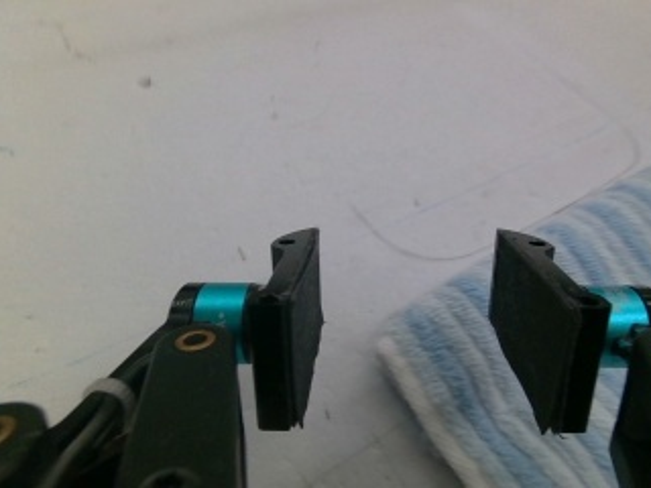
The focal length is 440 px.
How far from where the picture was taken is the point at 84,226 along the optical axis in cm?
14.8

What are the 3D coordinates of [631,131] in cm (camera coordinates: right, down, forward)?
(14.7, -5.5, 19.9)

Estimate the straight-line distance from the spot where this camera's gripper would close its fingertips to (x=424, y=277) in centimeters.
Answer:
3.3

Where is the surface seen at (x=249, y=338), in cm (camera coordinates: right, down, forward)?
(-1.3, 1.7, 7.9)

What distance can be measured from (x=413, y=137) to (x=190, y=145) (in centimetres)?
9.0

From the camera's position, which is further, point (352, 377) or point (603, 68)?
point (603, 68)

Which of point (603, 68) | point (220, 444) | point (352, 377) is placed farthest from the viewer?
point (603, 68)

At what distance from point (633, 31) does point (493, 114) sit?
156 mm

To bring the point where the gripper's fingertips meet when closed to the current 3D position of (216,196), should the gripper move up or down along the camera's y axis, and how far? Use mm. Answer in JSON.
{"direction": "up", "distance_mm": 24}

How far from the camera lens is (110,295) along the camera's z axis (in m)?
0.134

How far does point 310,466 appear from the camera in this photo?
0.107 metres

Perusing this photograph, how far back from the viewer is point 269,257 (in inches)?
5.68

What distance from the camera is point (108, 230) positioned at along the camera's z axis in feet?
0.484

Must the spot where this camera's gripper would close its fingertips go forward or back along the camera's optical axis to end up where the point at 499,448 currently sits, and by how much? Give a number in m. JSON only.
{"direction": "back", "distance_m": 0.020}

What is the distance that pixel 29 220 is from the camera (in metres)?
0.149

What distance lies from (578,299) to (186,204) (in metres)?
0.126

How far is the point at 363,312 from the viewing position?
5.27 inches

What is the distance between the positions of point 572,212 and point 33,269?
0.595 ft

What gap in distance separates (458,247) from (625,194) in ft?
0.236

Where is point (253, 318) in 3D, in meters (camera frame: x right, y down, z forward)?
(-0.012, 0.012, 0.073)

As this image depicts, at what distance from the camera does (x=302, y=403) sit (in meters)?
0.079

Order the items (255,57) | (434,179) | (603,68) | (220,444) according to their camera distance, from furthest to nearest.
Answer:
(603,68)
(255,57)
(434,179)
(220,444)

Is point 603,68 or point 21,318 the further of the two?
point 603,68

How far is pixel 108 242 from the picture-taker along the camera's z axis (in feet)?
0.475

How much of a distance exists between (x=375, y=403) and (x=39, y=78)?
0.619 feet

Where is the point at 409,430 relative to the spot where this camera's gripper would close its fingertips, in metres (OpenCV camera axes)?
(0.002, 0.041, 0.001)

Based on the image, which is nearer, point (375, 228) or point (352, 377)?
point (352, 377)
